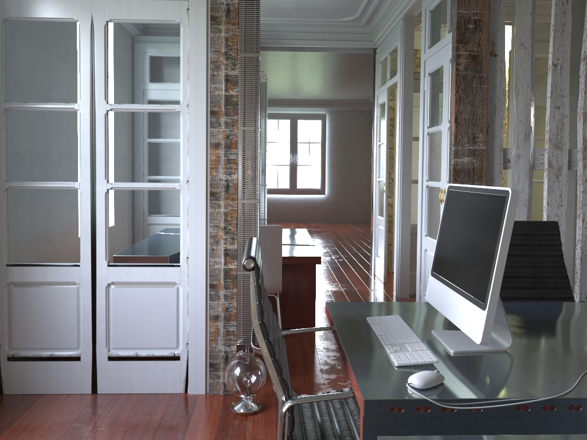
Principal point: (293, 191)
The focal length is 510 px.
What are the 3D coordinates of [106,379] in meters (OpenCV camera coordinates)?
(-1.04, 1.05, 2.83)

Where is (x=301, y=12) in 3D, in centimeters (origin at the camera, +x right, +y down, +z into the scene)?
(9, -197, 556)

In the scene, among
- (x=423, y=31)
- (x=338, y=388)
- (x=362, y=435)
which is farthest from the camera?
(x=423, y=31)

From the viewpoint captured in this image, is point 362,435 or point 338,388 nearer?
point 362,435

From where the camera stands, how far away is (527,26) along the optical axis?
9.10 ft

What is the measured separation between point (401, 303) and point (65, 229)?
1883 millimetres

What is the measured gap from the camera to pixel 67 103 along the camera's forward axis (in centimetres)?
277

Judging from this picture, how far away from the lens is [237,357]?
2646 mm

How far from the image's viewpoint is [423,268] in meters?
4.19

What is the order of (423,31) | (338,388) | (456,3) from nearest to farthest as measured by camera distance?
(456,3) < (338,388) < (423,31)

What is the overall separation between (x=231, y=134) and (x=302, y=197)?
978cm

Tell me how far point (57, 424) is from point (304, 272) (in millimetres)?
2026

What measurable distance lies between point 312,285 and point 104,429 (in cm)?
192

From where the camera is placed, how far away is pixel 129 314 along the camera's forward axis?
9.31 feet

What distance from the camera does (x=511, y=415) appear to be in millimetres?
1178

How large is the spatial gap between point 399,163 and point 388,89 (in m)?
1.08

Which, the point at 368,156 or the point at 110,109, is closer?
the point at 110,109

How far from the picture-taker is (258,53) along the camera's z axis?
9.02 feet

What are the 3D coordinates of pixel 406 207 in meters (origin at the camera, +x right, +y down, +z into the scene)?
(1.12, 0.15, 5.04)

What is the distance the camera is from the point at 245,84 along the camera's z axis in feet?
9.03

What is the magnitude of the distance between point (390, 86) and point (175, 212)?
11.2 ft

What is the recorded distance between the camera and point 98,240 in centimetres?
280
